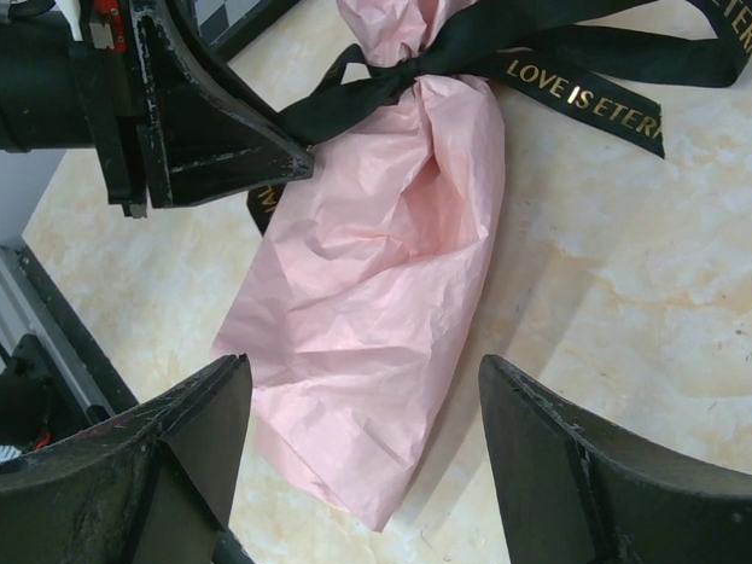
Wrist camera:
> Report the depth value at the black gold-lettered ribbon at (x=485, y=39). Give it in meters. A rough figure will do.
0.26 m
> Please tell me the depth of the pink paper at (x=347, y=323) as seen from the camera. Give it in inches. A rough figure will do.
11 in
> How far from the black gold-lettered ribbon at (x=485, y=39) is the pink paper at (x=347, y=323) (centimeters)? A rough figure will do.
16 cm
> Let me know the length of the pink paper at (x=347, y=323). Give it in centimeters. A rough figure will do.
24 cm
